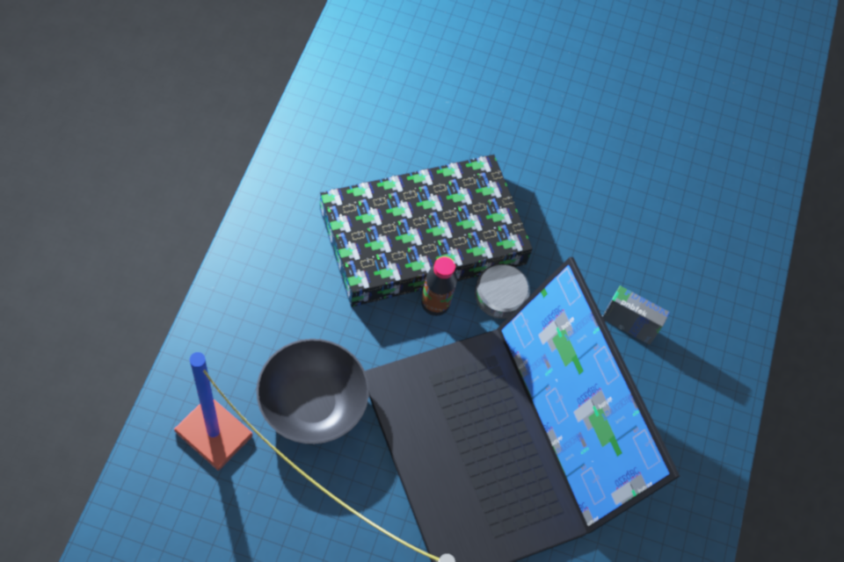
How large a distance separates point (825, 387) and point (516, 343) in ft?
4.206

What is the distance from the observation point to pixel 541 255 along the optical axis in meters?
1.816

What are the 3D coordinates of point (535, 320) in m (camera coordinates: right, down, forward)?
(0.172, 0.060, 1.653)

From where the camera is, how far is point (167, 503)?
157.2cm

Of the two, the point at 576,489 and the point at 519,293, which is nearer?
the point at 576,489

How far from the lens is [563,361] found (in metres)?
1.610

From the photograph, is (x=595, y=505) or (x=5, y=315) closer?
(x=595, y=505)

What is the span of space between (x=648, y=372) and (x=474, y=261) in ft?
1.076

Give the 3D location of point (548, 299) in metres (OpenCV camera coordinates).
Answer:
(0.187, 0.028, 1.626)

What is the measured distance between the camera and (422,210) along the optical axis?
5.800ft

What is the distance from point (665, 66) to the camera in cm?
202.1

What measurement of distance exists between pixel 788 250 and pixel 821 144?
125.8 cm

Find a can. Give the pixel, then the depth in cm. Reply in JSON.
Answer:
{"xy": [501, 290], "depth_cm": 173.9}

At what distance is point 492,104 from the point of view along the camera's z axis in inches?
76.53

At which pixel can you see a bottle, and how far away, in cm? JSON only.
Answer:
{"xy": [439, 287], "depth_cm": 166.3}

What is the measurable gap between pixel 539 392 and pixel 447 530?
0.820 ft

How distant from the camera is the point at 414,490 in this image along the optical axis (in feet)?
5.260

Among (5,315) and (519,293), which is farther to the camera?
(5,315)

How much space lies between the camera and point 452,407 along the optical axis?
166.6 cm
